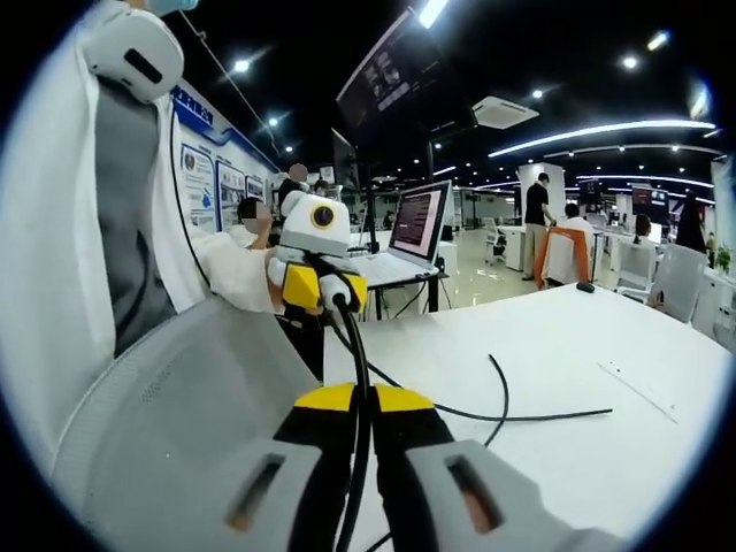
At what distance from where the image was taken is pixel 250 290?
293mm

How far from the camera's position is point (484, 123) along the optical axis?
2668 mm

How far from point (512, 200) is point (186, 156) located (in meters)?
5.756

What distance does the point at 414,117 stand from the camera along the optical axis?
53.5 cm

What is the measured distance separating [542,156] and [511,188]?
3.835ft

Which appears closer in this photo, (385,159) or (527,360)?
(527,360)

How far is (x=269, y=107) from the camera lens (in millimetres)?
2464

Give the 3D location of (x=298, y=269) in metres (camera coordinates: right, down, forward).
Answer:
(-0.054, -0.006, 0.180)

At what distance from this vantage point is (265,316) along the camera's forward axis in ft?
1.209

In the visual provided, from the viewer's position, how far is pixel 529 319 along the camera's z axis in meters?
0.594

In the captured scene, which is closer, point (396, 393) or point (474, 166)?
point (396, 393)

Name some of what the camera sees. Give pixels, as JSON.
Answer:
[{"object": "cable", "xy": [358, 367]}]

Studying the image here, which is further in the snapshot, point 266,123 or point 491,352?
point 266,123

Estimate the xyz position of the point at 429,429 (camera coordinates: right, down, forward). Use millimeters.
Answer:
(21, 54, 71)

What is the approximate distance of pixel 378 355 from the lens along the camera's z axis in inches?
20.63

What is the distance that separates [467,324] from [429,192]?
393 mm

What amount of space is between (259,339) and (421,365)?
1.052 ft

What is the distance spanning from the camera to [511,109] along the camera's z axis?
6.912 ft
